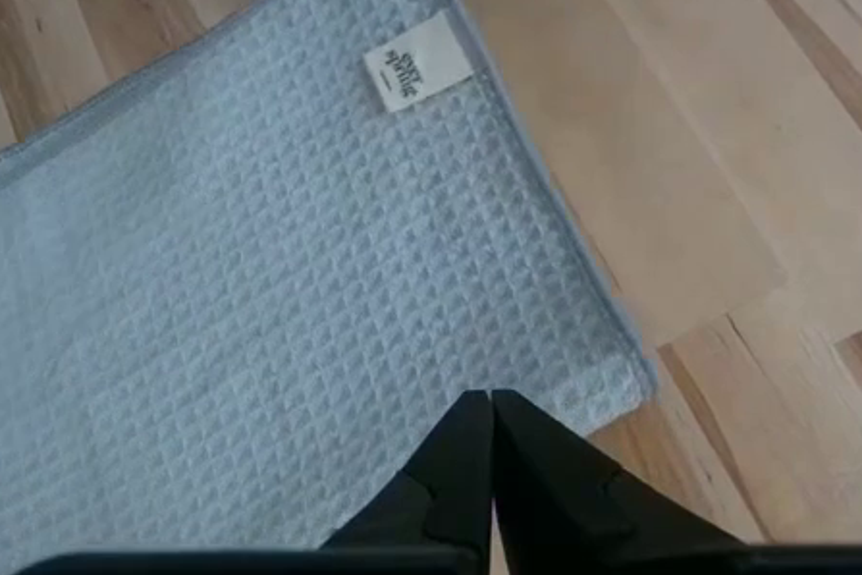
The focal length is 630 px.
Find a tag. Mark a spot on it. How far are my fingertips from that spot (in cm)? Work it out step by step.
Where the fingertips would meet: at (491, 414), depth: about 10.9 cm
Tag: at (415, 68), depth: about 22.0 cm
Ahead = object depth - fingertip depth = 22.0 - 10.9 = 11.1 cm
Right of the fingertips: about -1.6 cm
Down from the fingertips: about -10.3 cm
Straight-line distance = sqrt(ahead^2 + right^2 + down^2) = sqrt(11.1^2 + (-1.6)^2 + (-10.3)^2) = 15.2 cm
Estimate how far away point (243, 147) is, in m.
0.226
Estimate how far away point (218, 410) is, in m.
0.209
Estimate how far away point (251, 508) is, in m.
0.201
